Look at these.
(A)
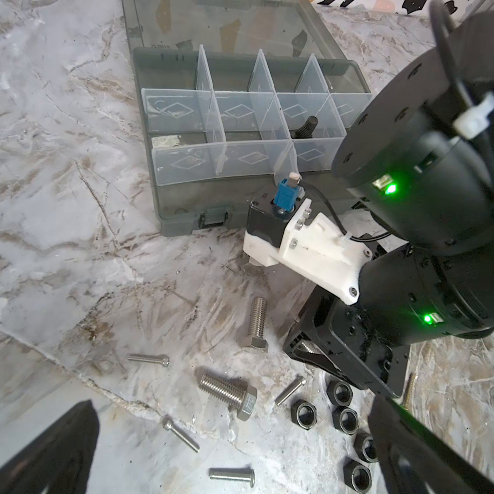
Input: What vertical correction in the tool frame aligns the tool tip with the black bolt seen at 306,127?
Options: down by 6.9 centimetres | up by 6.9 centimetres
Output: up by 6.9 centimetres
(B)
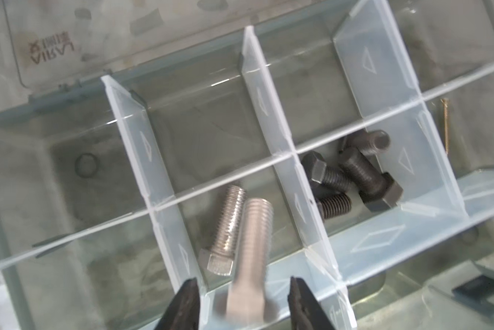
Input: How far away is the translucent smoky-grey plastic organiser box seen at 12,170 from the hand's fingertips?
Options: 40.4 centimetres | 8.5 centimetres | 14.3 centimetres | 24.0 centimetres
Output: 14.3 centimetres
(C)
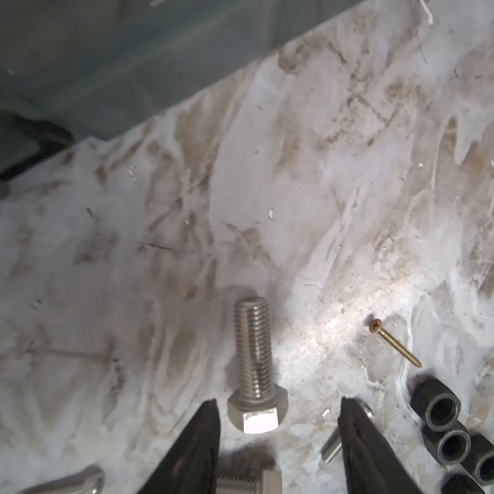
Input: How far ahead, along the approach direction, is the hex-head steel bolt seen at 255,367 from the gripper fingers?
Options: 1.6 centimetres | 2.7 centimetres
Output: 2.7 centimetres
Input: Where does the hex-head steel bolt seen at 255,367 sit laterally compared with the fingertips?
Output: left by 1.1 centimetres
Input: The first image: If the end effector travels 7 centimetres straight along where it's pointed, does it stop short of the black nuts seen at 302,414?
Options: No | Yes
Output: Yes
